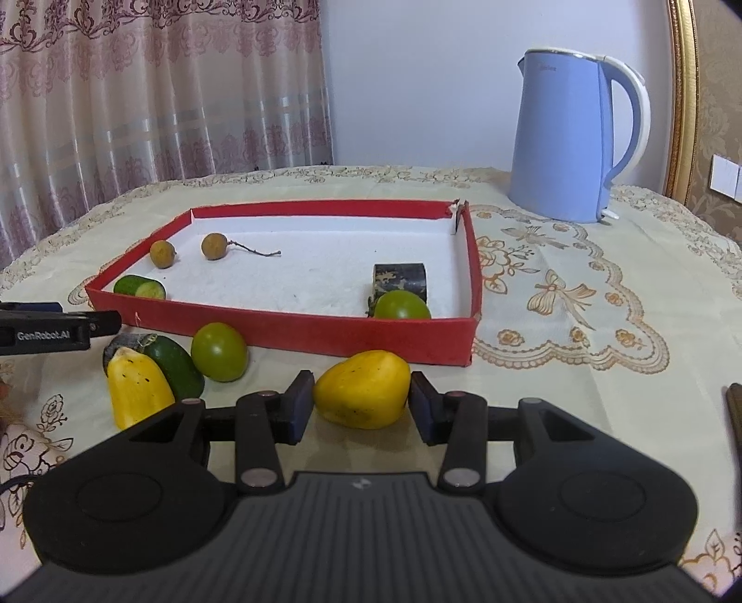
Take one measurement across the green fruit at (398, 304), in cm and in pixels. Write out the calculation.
Physical size ≈ 2.9 cm
Opposite edges: (375, 304), (426, 304)
Size in the image = 426 - 375 = 51 px
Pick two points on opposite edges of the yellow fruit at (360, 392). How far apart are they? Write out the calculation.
Physical size ≈ 3.2 cm
Opposite edges: (355, 428), (366, 351)
Size in the image = sqrt((366 - 355)^2 + (428 - 351)^2) = 78 px
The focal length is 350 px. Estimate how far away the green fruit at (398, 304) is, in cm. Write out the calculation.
Distance = focal length * physical size / size in the image = 350 * 2.9 / 51 = 19.9 cm
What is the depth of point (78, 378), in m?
0.188
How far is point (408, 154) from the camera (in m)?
1.218
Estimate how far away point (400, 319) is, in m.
0.180
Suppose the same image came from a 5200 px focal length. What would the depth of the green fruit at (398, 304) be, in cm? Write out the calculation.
Distance = focal length * physical size / size in the image = 5200 * 2.9 / 51 = 295.7 cm
